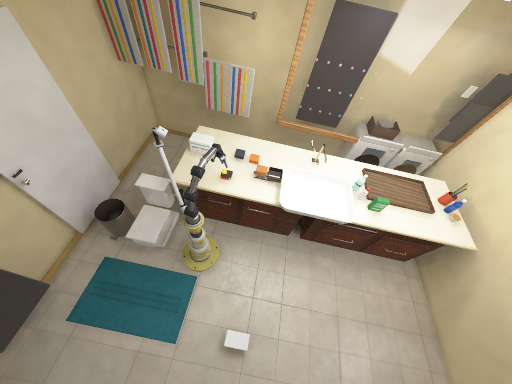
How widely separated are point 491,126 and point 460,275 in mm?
1639

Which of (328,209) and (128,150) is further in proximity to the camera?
(128,150)

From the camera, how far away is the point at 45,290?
1990 millimetres

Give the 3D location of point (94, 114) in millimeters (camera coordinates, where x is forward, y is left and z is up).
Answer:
(2223, 1733, 832)

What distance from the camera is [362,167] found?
239.9cm

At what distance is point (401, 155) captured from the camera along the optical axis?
2.82 meters

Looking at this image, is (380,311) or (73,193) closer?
(73,193)

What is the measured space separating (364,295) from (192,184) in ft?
7.80

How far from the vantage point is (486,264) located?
2.00m

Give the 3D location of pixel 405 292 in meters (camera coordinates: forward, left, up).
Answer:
(2.547, -1.839, -1.236)

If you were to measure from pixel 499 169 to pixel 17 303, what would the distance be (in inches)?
181.81

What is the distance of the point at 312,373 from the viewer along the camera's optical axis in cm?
197.7

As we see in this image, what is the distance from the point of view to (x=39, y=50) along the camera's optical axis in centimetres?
159.5

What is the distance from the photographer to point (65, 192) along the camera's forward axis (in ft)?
6.64

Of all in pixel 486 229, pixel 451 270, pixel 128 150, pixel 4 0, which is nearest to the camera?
pixel 4 0

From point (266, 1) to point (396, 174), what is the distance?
90.59 inches

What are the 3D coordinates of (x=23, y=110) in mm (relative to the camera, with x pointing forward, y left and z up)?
(1532, 1720, 603)

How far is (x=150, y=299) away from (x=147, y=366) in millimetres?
542

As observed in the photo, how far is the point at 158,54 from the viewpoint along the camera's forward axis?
2222 mm

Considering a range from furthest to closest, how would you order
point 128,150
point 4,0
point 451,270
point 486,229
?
point 128,150, point 451,270, point 486,229, point 4,0

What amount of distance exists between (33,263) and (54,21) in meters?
2.09

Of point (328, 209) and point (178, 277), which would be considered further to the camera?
point (178, 277)

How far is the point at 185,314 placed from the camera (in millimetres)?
2105
